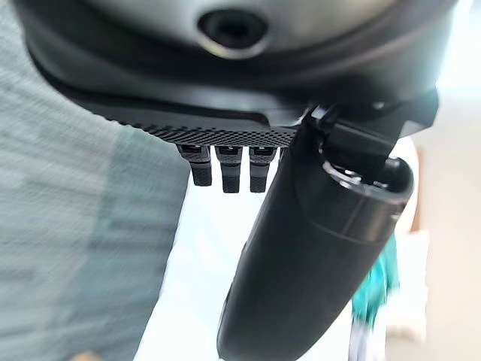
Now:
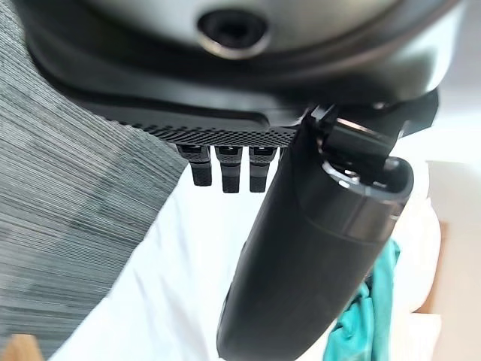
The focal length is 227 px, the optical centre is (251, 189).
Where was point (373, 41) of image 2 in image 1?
on the gripper
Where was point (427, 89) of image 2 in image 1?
on the gripper
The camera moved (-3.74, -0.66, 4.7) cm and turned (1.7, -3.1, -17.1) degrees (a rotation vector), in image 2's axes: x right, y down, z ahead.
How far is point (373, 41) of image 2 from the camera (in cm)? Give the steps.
In image 1: it moves with the camera, so can't triangulate
Depth ≈ 4.5 cm
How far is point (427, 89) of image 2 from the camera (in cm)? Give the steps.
In image 1: it moves with the camera, so can't triangulate
Depth ≈ 5.6 cm
